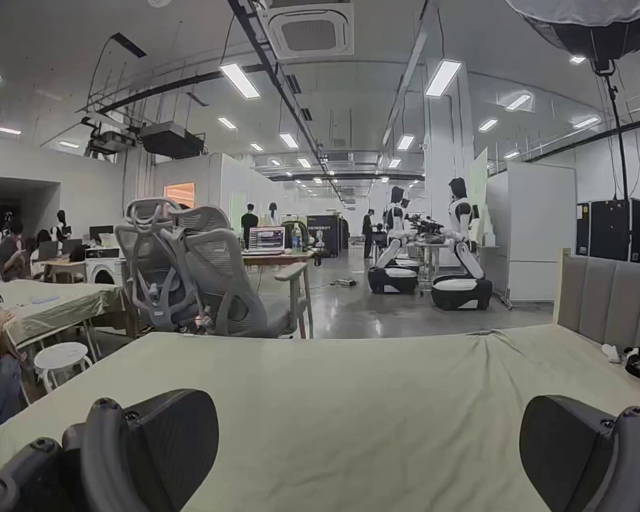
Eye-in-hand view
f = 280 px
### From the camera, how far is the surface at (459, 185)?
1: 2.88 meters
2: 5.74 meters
1

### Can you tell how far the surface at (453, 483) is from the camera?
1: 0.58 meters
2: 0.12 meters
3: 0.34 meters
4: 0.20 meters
3

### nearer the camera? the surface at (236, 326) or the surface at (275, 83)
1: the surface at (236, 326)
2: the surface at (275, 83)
1

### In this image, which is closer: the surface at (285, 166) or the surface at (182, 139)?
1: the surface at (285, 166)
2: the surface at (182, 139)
2

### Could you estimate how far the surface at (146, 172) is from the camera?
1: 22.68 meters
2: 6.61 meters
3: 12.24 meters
2

